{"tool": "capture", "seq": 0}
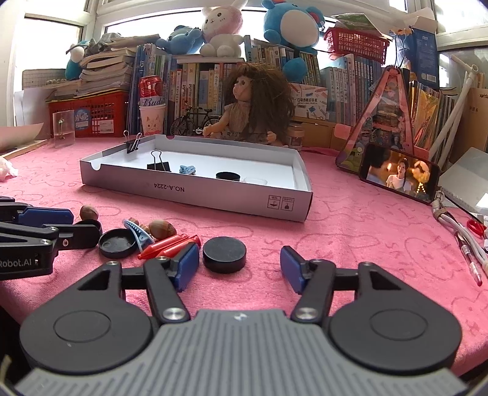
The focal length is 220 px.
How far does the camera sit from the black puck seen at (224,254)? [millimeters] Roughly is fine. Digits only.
160

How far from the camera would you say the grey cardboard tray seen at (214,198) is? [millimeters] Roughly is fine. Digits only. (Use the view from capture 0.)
238

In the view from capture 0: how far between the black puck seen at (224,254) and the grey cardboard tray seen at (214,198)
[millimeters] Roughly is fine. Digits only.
89

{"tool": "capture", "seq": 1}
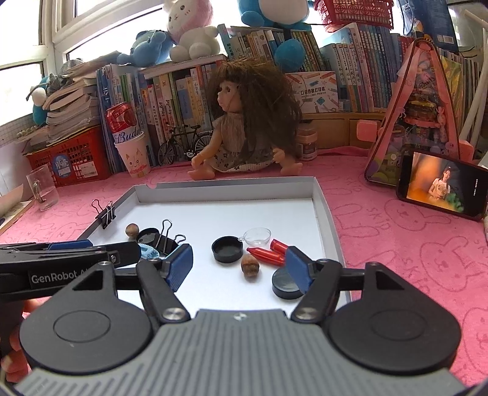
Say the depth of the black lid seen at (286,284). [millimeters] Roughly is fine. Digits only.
184

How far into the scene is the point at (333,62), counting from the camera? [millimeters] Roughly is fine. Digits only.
432

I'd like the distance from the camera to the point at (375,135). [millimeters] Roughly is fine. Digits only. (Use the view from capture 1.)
336

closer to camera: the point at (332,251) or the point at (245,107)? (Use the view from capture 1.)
point at (332,251)

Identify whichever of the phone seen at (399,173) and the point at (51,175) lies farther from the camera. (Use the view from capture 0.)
phone seen at (399,173)

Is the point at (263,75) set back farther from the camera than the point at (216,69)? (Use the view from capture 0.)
no

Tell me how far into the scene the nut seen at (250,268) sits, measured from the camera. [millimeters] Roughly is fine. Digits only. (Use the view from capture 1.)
204

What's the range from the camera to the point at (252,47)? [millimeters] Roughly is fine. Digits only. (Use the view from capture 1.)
470

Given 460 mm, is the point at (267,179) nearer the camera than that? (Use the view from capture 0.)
yes

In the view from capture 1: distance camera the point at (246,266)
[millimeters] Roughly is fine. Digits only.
205

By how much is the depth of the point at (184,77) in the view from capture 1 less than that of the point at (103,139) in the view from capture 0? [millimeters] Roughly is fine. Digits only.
98

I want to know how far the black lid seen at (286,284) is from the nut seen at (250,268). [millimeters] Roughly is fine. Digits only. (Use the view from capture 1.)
38

